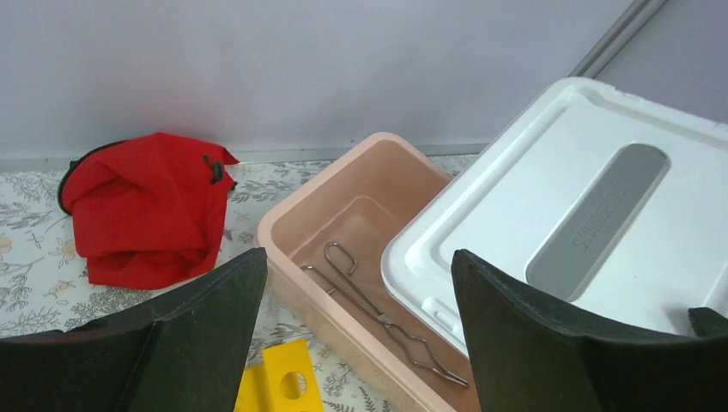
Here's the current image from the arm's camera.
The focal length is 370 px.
> How much more must the gripper move forward for its fingers to be level with the white lid?
10.4 cm in the pointing direction.
> How much more must the gripper move forward for its fingers to be level with the floral-print table cover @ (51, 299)?
8.3 cm in the pointing direction.
> The floral-print table cover sits on which side of the fingers, left or right?
Going by the photo, left.
> Camera view: the white lid left or right of the gripper?
That's right.
